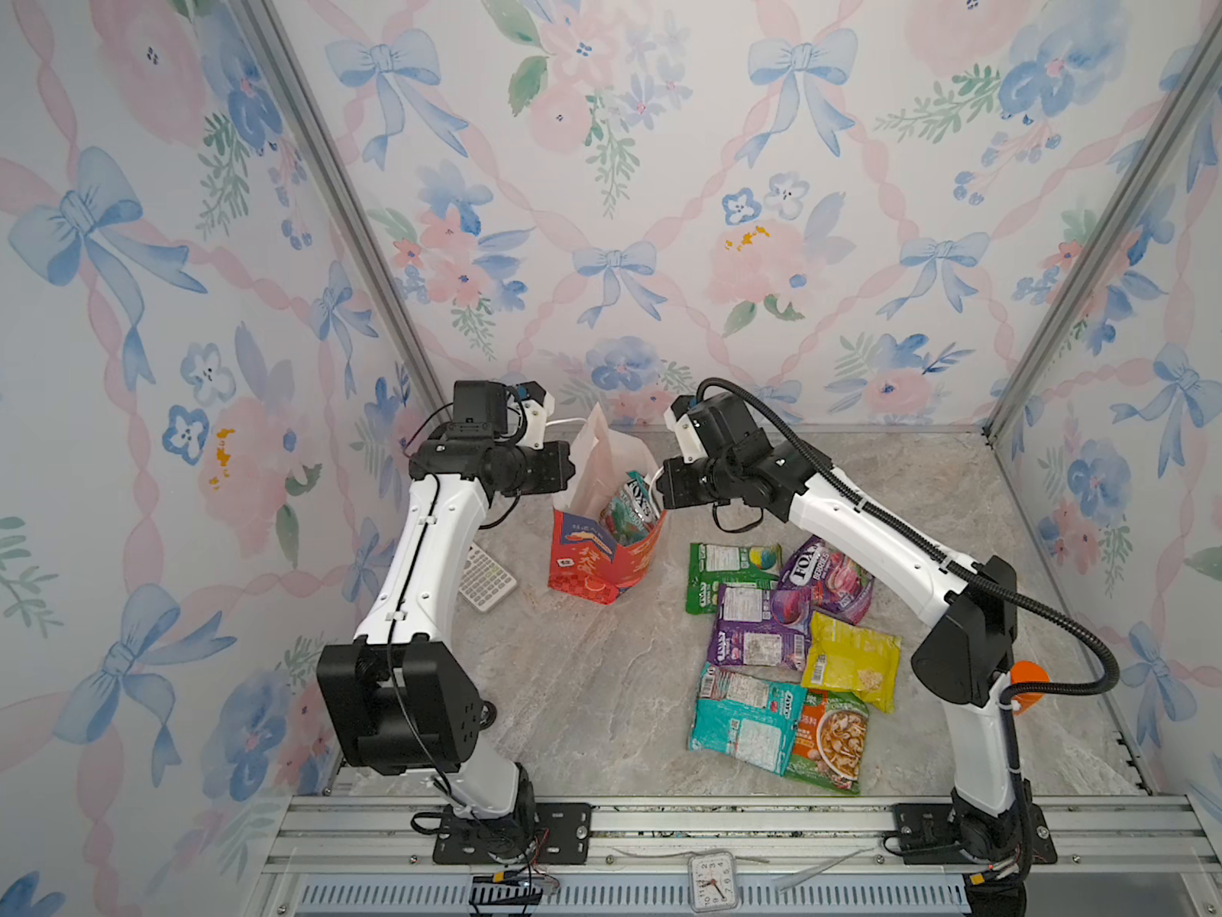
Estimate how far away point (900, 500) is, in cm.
111.6
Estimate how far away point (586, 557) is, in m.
0.895
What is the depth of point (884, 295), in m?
1.031
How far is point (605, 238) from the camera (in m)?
0.952
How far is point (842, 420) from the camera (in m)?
1.259
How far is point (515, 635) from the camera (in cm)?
93.8
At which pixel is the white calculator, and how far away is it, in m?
(486, 581), 0.980 m
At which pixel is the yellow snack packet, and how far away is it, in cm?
(838, 649), 88.5 cm
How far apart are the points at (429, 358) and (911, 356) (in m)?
0.954
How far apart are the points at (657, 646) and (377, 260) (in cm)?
78.6
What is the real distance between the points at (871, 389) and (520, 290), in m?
0.722
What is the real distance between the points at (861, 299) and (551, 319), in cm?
57.1
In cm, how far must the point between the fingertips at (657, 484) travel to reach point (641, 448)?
6.1
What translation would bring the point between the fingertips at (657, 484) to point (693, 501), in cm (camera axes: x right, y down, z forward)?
5.2, 2.3, -8.9
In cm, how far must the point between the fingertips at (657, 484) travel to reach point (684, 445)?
10.8
